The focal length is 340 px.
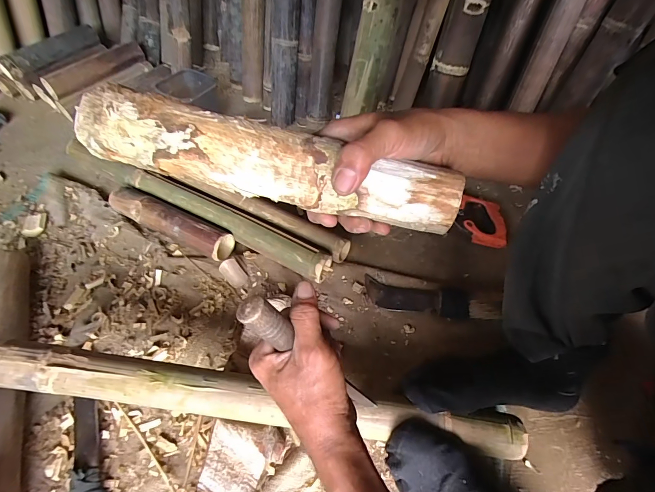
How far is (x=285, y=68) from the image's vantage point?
78.6 centimetres

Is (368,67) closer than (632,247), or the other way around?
(632,247)

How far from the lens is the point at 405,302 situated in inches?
23.12

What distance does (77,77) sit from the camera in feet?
2.803

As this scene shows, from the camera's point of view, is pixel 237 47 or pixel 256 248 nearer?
pixel 256 248

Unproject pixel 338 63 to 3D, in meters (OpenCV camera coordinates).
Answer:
(0.034, -0.581, 1.085)

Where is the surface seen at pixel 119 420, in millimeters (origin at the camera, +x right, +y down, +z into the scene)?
(-289, 242, 472)

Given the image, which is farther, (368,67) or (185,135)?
(368,67)

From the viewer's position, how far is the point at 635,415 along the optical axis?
20.15 inches

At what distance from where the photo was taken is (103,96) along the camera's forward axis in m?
0.262

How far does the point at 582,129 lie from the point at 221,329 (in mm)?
528

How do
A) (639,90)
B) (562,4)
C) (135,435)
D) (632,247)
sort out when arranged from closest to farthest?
(639,90)
(632,247)
(135,435)
(562,4)

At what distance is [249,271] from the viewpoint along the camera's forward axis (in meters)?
0.627

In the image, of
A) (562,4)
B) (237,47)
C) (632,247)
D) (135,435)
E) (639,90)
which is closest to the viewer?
(639,90)

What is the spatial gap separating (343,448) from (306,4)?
0.854m

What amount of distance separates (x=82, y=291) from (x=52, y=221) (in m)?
0.195

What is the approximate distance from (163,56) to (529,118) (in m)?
1.073

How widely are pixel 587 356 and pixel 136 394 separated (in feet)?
1.713

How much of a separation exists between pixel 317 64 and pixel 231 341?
0.649m

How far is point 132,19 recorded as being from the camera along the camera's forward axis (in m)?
1.040

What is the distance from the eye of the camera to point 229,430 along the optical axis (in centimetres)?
42.7

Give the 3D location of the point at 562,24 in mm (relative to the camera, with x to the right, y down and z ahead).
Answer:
(417, -393, 603)

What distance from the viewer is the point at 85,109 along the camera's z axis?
0.850 feet
